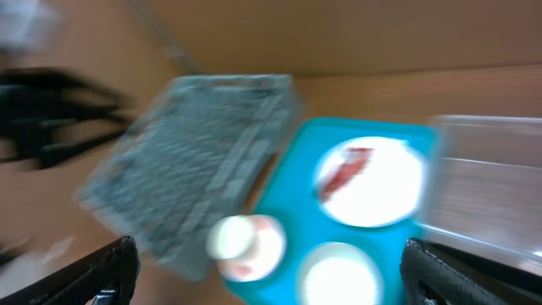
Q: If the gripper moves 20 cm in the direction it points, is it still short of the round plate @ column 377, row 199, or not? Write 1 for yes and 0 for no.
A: 1
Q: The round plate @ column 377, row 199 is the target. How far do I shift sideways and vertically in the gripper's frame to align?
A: Move the gripper 18.8 cm right and 20.5 cm down.
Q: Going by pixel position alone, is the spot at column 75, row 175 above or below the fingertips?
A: The spot at column 75, row 175 appears above the fingertips in the photo.
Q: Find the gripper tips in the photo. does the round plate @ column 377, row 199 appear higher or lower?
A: In the photo, the round plate @ column 377, row 199 appears higher than the gripper tips.
